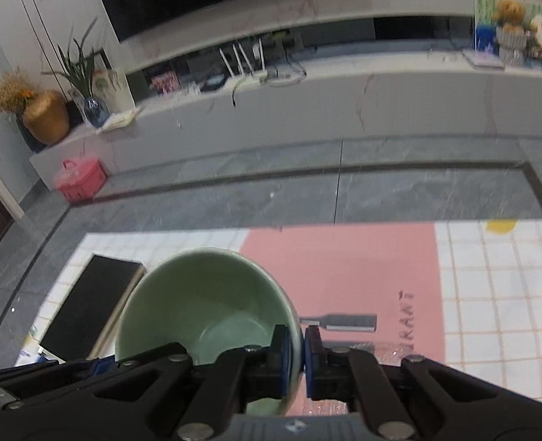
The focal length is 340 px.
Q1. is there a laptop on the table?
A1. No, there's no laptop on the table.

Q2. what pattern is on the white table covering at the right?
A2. a grid of thin lines

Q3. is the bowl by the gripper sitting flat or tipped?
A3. It's tipped on its side.

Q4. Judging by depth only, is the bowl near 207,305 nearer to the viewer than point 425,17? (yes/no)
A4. yes

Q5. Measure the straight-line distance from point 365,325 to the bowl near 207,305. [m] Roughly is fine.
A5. ~0.3 m

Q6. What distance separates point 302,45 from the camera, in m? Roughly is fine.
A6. ~1.4 m

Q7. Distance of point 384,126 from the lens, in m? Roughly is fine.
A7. ~1.3 m

